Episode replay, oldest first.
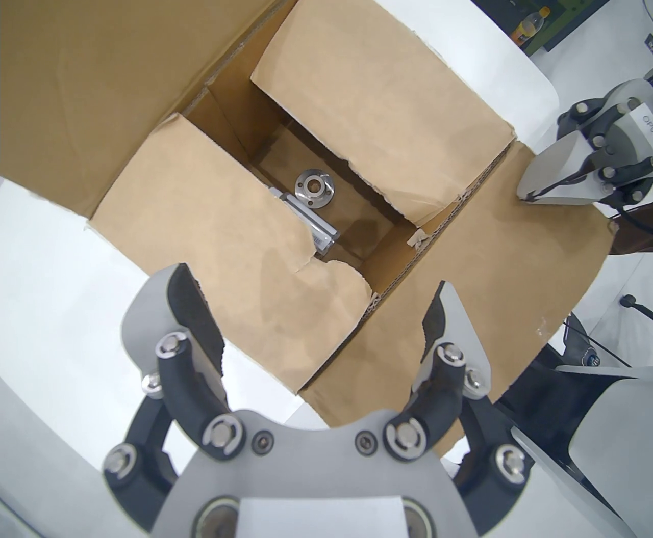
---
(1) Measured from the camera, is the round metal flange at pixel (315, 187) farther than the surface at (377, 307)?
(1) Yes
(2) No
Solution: 1
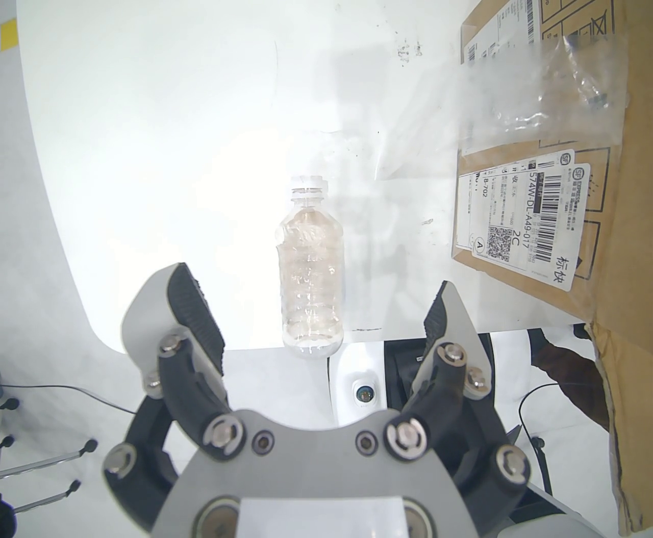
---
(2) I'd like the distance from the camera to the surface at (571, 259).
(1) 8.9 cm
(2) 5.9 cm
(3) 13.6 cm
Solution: 3
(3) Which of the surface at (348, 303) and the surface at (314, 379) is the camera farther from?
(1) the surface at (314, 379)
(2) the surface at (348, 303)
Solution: 1
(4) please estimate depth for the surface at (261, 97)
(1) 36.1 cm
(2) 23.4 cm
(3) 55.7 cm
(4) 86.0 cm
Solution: 2
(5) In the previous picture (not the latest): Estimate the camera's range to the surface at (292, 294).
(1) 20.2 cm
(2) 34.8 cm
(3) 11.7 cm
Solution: 1
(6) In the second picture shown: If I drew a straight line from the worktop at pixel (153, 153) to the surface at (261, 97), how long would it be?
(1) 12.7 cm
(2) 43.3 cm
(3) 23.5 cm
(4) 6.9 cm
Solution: 1
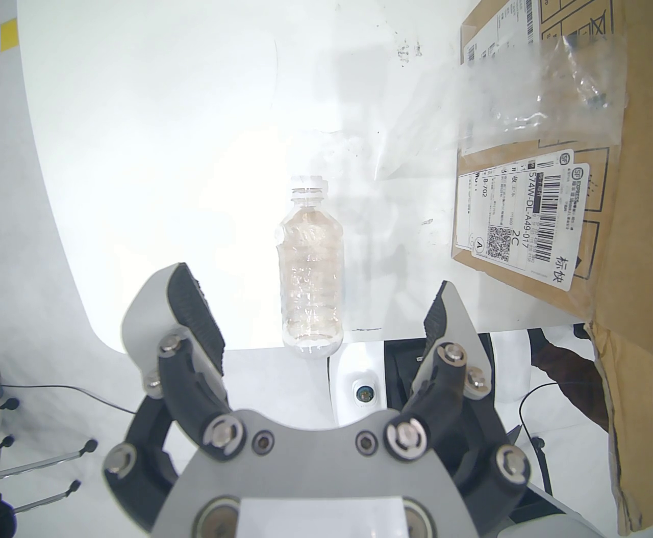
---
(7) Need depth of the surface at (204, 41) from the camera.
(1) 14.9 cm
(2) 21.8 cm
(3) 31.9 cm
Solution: 2
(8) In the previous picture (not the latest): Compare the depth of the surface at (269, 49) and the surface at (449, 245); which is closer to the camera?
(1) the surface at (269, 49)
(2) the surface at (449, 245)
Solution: 1
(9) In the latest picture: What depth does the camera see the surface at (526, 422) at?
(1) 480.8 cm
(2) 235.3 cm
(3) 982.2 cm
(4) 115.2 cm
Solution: 4
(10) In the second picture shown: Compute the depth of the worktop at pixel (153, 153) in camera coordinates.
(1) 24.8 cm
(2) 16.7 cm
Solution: 1
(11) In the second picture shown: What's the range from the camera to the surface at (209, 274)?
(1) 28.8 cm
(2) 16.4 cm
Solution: 1
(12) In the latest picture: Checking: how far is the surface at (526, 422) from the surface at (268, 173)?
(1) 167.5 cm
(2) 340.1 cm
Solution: 1
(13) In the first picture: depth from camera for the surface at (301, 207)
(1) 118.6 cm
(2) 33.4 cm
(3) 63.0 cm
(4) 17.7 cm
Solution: 2
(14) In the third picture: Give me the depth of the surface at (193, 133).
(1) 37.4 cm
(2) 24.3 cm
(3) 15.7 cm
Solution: 2
